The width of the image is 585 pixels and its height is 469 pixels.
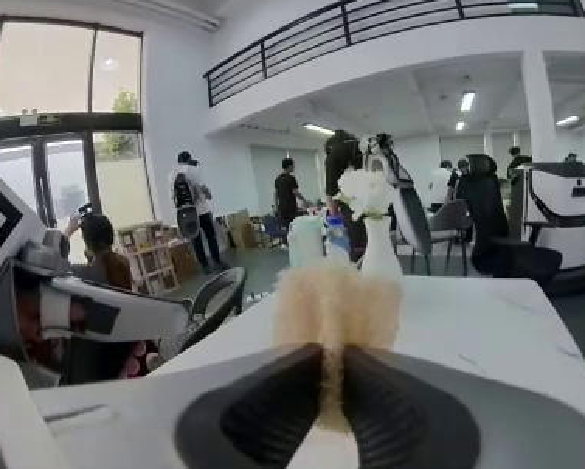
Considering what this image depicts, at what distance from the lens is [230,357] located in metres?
0.427

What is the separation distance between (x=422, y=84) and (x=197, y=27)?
4.786 meters

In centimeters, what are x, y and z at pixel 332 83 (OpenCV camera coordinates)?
(50.0, -210.4, 286.0)

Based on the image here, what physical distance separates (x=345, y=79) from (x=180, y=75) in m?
3.420

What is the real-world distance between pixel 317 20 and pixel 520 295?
13.843 ft

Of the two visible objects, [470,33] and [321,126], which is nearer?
[470,33]

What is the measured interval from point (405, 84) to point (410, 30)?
1.074 metres

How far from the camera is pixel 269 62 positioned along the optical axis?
349.7cm

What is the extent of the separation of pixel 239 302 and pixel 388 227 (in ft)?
2.566

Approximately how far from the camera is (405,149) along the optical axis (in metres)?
5.422

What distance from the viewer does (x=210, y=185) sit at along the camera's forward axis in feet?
15.758

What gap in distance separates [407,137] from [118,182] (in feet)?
21.166

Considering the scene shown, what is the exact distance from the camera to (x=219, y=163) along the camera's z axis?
4936 mm

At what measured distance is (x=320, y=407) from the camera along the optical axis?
99mm

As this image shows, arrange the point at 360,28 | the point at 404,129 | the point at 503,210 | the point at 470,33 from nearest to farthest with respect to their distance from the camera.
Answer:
the point at 503,210
the point at 470,33
the point at 360,28
the point at 404,129

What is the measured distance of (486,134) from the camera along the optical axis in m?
4.269

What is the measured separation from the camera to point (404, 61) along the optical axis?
7.373 feet

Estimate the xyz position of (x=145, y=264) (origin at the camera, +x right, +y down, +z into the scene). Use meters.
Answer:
(-1.883, 0.384, 2.811)

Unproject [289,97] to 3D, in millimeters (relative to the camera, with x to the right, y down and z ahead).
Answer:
(-101, -2111, 3311)

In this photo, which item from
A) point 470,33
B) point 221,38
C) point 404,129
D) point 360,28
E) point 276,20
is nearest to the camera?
point 470,33

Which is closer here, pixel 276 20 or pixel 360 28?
pixel 360 28

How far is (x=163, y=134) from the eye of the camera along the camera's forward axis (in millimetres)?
3990

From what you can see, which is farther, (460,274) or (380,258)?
(460,274)
